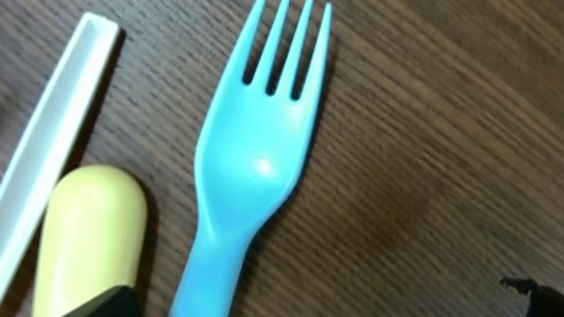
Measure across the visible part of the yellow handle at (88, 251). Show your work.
Physical span ≈ 2.2 cm
Opposite edges: (41, 245), (139, 258)
Span in the image = sqrt((139 - 41)^2 + (258 - 245)^2) = 99 px
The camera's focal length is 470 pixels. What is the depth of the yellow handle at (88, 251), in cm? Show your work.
Depth = focal length * physical span / span in the image = 470 * 2.2 / 99 = 10.4 cm
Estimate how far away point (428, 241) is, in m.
0.12
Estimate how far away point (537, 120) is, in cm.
12.9
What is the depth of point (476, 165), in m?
0.13
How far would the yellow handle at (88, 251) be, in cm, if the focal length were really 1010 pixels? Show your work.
Depth = focal length * physical span / span in the image = 1010 * 2.2 / 99 = 22.4 cm
